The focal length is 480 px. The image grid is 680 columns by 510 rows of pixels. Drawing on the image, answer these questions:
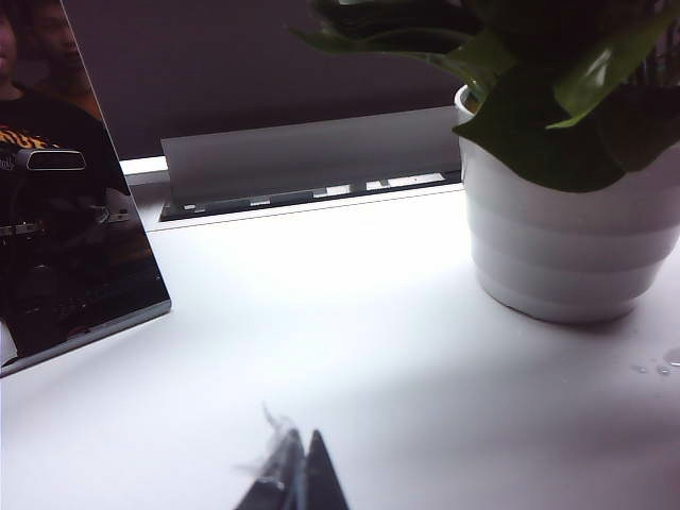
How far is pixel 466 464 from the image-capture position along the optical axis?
23.8 centimetres

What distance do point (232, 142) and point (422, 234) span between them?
25.2cm

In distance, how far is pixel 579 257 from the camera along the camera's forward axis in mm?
281

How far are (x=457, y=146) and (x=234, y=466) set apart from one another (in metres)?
0.477

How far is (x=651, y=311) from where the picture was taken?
1.059ft

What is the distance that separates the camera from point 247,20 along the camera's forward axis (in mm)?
510

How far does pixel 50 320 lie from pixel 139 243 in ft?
0.242

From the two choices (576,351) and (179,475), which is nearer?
(179,475)

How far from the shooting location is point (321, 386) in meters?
0.288

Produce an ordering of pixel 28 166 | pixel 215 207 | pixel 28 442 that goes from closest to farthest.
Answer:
pixel 28 442 < pixel 28 166 < pixel 215 207

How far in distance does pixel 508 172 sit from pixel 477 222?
53 mm

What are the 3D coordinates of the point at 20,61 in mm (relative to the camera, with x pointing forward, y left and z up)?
(283, 193, 115)

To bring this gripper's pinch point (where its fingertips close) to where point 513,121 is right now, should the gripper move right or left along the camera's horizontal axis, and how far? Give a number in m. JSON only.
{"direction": "right", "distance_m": 0.074}

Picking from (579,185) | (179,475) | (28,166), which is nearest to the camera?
(579,185)

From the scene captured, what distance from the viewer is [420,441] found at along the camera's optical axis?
25.1 centimetres

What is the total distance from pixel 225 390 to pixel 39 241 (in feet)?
0.501

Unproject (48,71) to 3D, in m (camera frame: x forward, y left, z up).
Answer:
(0.292, 0.182, 0.112)

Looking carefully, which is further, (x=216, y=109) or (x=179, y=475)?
(x=216, y=109)

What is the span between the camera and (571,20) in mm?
172

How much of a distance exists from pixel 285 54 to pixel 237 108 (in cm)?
8.1

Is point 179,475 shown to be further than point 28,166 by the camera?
No

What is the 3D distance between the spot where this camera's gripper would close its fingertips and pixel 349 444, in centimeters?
16.9

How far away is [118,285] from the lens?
0.337 metres

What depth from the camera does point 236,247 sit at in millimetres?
434

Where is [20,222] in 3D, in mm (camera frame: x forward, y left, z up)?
(300, 203, 21)

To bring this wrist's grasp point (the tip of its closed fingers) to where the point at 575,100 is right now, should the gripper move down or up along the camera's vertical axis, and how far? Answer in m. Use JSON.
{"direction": "up", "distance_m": 0.088}

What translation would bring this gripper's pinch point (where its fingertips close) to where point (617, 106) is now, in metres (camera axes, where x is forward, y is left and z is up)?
(0.073, -0.102, 0.090)
